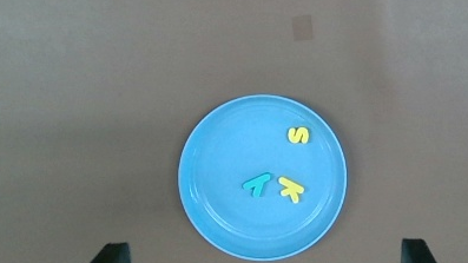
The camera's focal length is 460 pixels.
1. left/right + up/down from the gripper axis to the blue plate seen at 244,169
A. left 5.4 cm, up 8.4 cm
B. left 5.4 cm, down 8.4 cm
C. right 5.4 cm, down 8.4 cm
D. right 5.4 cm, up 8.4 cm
B.
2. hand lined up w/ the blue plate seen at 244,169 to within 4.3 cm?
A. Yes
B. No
B.
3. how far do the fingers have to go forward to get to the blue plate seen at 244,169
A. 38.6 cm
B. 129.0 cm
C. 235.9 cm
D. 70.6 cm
A.
